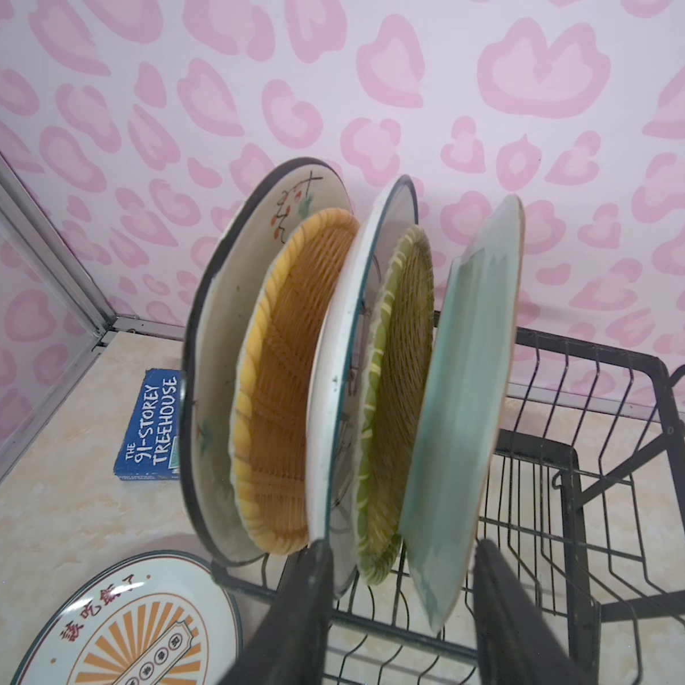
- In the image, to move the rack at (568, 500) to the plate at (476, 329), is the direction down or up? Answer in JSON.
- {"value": "up"}
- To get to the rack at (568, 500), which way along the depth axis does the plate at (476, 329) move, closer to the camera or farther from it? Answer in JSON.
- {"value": "farther"}
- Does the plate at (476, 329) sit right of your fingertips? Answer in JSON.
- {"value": true}
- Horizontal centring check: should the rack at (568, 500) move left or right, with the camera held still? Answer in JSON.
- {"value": "left"}
